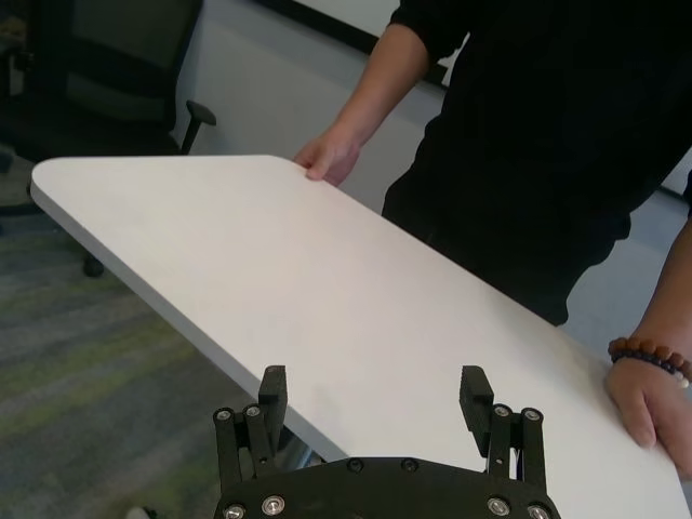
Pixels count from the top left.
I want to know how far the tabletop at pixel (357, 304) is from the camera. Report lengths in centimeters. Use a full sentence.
The estimated depth of the tabletop at pixel (357, 304) from the camera is 39.2 centimeters.

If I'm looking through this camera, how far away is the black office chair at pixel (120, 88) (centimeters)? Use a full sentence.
The black office chair at pixel (120, 88) is at a depth of 158.8 centimeters.

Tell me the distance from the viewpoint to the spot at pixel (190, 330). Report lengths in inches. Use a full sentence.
The z-distance from the camera to the spot at pixel (190, 330) is 11.2 inches.

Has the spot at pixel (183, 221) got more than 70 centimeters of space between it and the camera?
No.

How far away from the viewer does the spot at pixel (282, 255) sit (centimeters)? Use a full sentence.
The spot at pixel (282, 255) is at a depth of 41.1 centimeters.

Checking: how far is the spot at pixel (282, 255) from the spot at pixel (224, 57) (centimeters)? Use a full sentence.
The straight-line distance between the spot at pixel (282, 255) and the spot at pixel (224, 57) is 147.0 centimeters.

